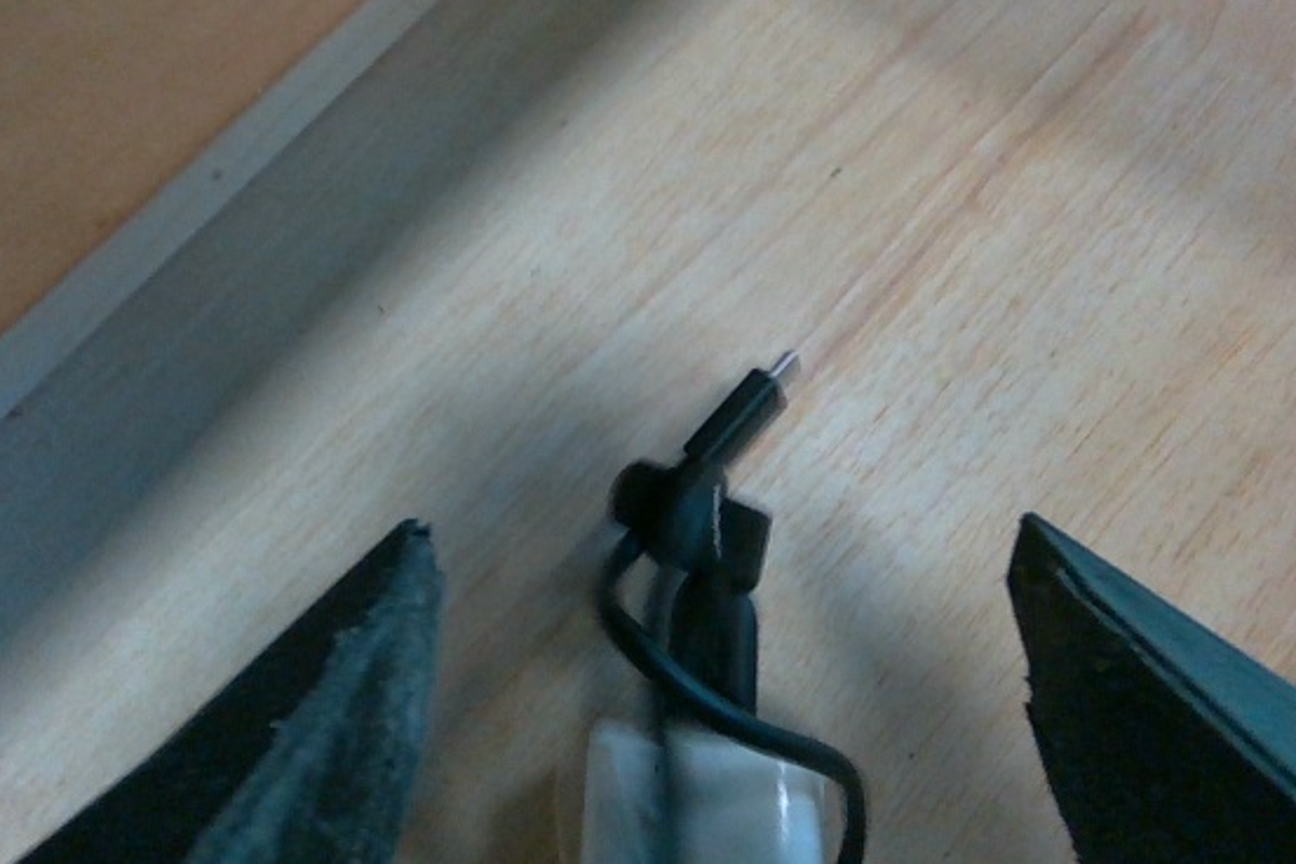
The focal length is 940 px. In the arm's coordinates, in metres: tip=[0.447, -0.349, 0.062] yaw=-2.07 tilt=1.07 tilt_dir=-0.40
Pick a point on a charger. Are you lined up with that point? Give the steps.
Charger: pixel (689, 829)
Where the gripper would land, going straight down: (730, 691)
Error right in the picture ≈ -0.006 m
Error up in the picture ≈ -0.022 m
Picture right, in the arm's axes = (cos(yaw), sin(yaw)) = (cos(-2.07), sin(-2.07)) = (-0.479, -0.878)
Picture up, in the arm's axes = (-sin(yaw), cos(yaw)) = (0.878, -0.479)
Move = error right × picture right + error up × picture up = -0.006 × (-0.479, -0.878) + (-0.022) × (0.878, -0.479) = (-0.016, 0.016) m
Target = tip + move = (0.447, -0.349) + (-0.016, 0.016) = (0.431, -0.333) m
Distance to move = √((-0.016)² + 0.016²) = 0.023 m
Lined up (within 0.02 m)? 0.023 ≥ 0.02, so no
